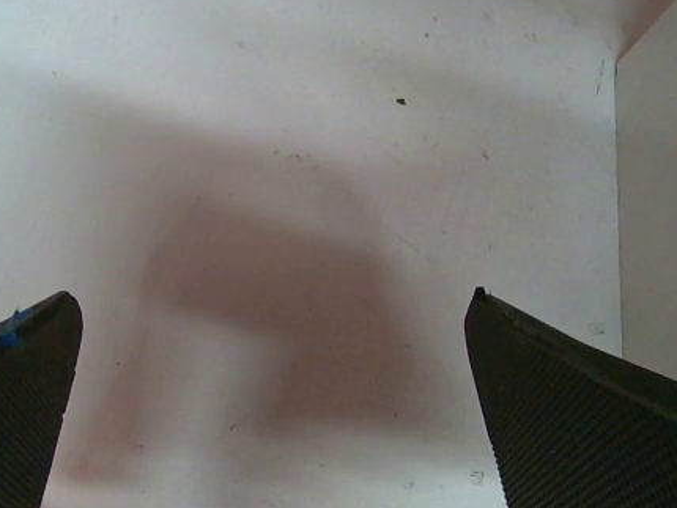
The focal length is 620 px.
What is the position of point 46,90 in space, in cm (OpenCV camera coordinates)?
(-10.0, -5.6, 20.2)

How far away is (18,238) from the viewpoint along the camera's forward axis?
18.5 centimetres

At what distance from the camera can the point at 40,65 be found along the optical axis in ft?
0.67

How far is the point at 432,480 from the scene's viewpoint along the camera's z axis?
177mm

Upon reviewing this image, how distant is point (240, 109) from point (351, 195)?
0.05m

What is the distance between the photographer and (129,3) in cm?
21.6

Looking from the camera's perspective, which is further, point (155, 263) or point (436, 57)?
point (436, 57)

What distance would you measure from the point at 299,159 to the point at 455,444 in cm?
9.9

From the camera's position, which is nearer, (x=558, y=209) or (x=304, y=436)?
(x=304, y=436)

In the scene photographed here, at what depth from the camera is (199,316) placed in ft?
0.60

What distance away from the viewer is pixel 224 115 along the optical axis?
0.676 feet

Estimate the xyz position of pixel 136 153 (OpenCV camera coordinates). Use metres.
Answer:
(-0.067, -0.033, 0.198)

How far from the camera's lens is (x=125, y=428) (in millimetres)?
172

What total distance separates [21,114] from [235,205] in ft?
0.27

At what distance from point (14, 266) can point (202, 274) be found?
0.06m

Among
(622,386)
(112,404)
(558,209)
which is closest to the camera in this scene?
(622,386)

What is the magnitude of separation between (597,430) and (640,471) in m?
0.01

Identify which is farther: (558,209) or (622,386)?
(558,209)

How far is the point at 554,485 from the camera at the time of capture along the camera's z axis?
10.7cm

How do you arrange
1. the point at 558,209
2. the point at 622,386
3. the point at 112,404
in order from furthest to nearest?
the point at 558,209 → the point at 112,404 → the point at 622,386

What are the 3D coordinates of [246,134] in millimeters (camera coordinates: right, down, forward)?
(-31, -40, 204)

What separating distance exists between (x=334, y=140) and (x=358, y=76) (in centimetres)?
2.7

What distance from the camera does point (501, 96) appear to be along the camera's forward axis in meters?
0.22
